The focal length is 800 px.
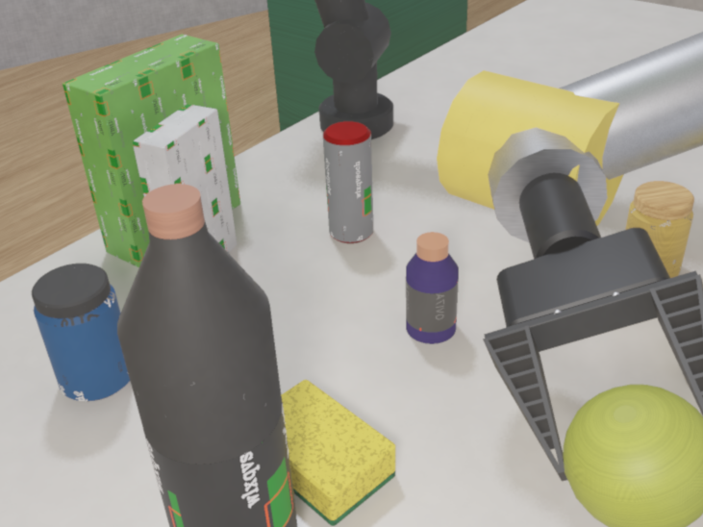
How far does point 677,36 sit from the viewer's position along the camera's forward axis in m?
1.440

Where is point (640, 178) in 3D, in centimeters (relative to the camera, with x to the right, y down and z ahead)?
(37.2, -10.9, 103.3)

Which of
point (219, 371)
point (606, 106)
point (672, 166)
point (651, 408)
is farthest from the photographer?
point (672, 166)

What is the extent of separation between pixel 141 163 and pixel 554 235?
1.498ft

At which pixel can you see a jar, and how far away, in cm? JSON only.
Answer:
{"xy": [81, 331], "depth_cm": 68.9}

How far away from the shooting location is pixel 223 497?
493 mm

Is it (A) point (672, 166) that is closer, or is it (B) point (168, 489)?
(B) point (168, 489)

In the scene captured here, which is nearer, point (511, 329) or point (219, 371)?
point (219, 371)

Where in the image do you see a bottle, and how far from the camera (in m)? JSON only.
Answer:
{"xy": [207, 384], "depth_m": 0.440}

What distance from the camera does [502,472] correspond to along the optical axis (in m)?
0.656

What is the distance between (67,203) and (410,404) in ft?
6.253

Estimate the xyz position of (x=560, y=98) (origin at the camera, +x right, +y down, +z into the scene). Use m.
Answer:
(0.154, -0.121, 0.591)

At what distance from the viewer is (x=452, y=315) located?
778mm

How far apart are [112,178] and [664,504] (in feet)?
2.188

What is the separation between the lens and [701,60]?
572 millimetres

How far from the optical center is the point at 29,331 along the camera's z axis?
829mm

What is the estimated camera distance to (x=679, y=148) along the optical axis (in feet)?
1.961

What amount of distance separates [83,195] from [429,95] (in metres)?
1.473

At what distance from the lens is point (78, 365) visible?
709 millimetres
